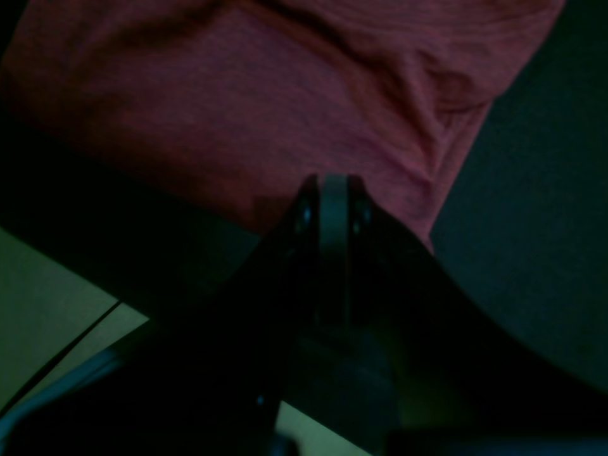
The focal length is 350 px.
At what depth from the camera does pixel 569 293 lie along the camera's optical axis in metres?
0.170

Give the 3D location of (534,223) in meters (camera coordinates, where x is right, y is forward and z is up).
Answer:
(0.119, 0.168, 0.002)

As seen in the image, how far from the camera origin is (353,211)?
0.090 m

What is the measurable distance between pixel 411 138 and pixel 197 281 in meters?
0.147

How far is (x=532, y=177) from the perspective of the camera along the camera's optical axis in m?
0.165

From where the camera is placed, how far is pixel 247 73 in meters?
0.181

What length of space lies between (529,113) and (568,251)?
7.4 centimetres

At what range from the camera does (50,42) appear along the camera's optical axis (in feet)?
0.639

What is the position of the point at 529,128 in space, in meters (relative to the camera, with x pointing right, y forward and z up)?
(0.113, 0.163, 0.050)

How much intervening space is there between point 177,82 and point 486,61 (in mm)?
156

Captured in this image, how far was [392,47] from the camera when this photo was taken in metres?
0.161

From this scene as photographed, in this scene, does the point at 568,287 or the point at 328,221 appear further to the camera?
the point at 568,287

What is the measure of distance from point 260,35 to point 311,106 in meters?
0.043

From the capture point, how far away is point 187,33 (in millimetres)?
181

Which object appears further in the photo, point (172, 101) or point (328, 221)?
point (172, 101)

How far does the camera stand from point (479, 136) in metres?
0.168

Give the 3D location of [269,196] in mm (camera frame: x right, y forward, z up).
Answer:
(-18, 188, 17)

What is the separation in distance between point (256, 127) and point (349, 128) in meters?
0.048

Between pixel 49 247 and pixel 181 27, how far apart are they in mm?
158

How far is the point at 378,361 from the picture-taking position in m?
0.198

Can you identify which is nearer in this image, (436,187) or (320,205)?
(320,205)
